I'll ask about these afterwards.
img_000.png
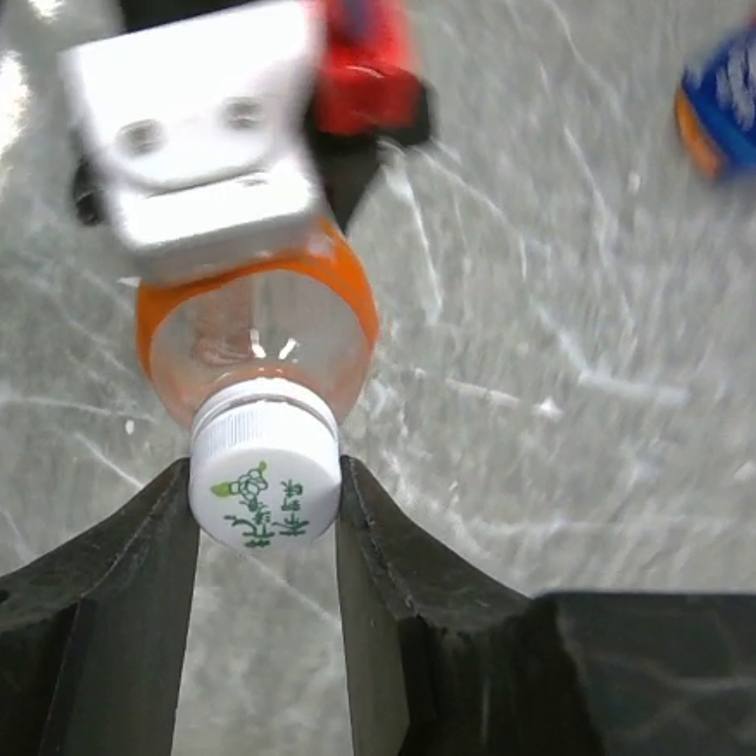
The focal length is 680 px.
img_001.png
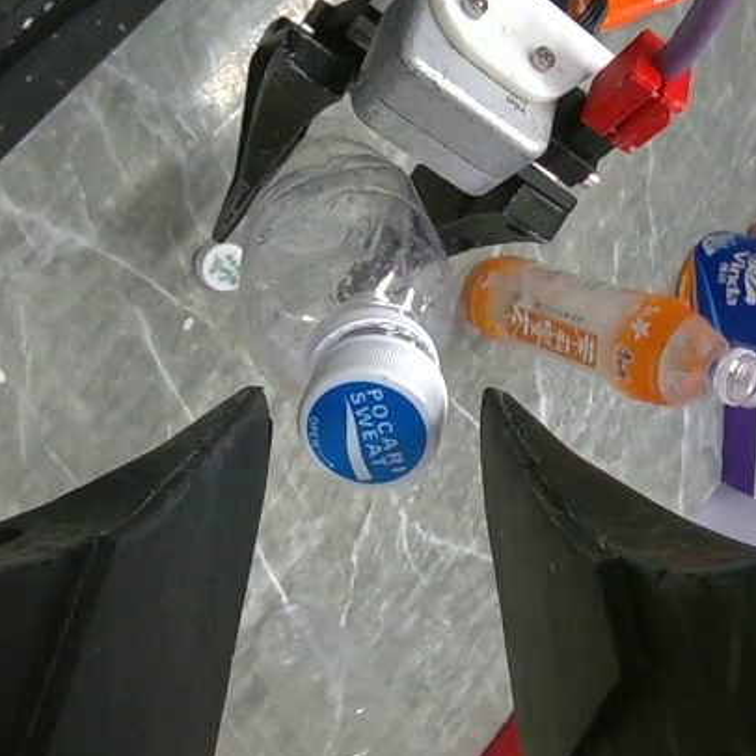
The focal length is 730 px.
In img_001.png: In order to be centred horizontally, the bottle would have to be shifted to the left.
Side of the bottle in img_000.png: left.
